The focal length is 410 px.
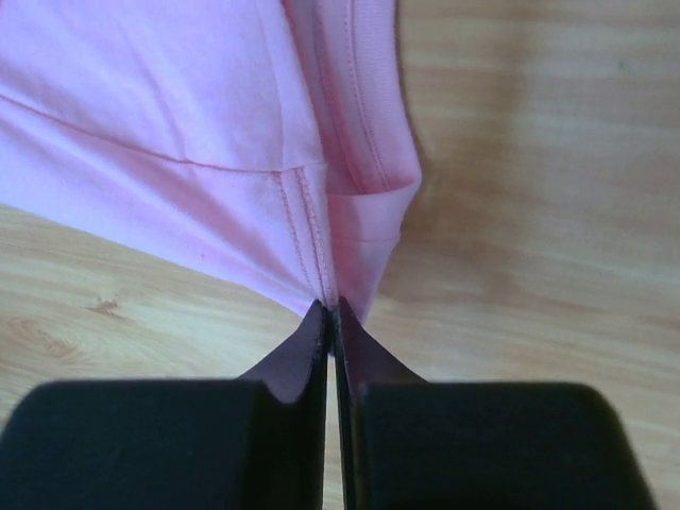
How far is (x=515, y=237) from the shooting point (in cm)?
14.0

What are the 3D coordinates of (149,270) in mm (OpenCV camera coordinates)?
(-90, 8, 198)

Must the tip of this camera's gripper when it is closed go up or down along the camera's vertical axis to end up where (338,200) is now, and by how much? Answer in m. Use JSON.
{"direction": "up", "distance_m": 0.039}

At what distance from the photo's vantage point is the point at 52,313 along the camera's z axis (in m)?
0.240

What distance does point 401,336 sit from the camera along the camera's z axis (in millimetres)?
175

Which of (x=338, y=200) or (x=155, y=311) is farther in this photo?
(x=155, y=311)

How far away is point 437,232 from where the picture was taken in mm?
147

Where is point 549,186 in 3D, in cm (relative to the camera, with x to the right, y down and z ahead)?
(6.8, -2.1, 12.9)

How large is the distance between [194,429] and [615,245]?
0.144 meters

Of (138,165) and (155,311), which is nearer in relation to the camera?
(138,165)

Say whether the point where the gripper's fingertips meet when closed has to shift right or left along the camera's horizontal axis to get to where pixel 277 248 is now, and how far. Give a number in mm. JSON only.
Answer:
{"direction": "left", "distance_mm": 21}

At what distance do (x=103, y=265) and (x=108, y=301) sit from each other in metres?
0.024

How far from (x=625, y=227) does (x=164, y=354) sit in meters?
0.222

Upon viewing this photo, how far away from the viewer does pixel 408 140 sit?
0.431 ft

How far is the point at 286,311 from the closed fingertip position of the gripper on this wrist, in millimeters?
44

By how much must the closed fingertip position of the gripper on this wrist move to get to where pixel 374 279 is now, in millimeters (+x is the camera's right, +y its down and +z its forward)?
(16, -10, 6)

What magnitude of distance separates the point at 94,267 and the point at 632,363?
0.799 feet

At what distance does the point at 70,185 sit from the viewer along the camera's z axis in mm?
177

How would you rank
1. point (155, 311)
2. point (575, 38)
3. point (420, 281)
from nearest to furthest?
point (575, 38), point (420, 281), point (155, 311)

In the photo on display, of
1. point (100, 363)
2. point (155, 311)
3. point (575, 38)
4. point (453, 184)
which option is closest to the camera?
point (575, 38)

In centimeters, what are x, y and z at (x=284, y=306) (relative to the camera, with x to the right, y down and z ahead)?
(-2.3, 2.4, 18.6)

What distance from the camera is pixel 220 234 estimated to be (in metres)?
0.163

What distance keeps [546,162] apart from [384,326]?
0.089m

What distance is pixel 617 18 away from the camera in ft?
0.342

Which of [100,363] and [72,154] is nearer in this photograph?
[72,154]

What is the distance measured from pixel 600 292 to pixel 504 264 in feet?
0.111

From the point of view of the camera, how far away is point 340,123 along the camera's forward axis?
13.5cm
